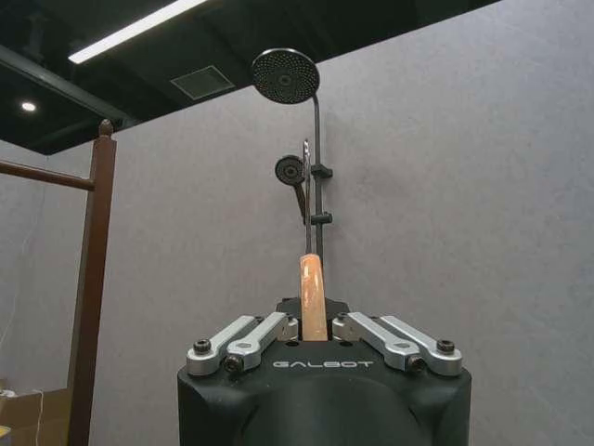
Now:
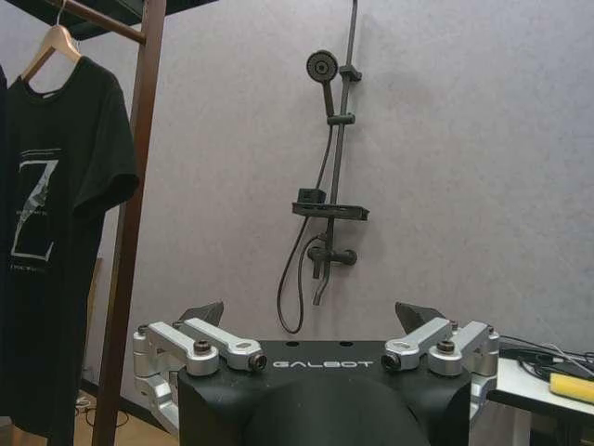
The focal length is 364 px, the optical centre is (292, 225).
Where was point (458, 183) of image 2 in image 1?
[450, 277]
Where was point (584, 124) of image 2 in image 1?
[568, 207]
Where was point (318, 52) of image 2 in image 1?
[286, 157]
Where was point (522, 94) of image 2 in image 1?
[498, 179]
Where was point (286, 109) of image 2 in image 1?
[259, 210]
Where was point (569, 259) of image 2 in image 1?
[591, 355]
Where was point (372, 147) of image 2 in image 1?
[354, 244]
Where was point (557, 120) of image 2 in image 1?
[539, 203]
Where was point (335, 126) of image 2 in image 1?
[312, 226]
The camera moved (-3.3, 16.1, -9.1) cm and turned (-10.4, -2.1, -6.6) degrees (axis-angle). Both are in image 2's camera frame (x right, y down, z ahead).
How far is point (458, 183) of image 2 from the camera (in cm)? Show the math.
Match in image 1: (450, 277)
Lens distortion: small
Corrected for the turn = (450, 277) rotated by (10.4, 2.1, 6.6) degrees = (460, 230)
Shift in y = 230 - 183 = 47 px
Pixels from centre = 230 - 225 = 5 px
Depth = (focal length * move down - pixels from centre * move ahead) / shift = (364 * 16.1 - 5 * (-9.1)) / 47 = (5860.4 - (-45.5)) / 47 = 5905.9 / 47 = 125.7 cm
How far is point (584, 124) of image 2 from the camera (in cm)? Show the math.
Match in image 1: (568, 207)
Lens distortion: small
Corrected for the turn = (568, 207) rotated by (10.4, 2.1, 6.6) degrees = (599, 173)
Shift in y = 173 - 124 = 49 px
Pixels from centre = 173 - 225 = -52 px
Depth = (focal length * move down - pixels from centre * move ahead) / shift = (364 * 16.1 - (-52) * (-9.1)) / 49 = (5860.4 - 473.2) / 49 = 5387.2 / 49 = 109.9 cm
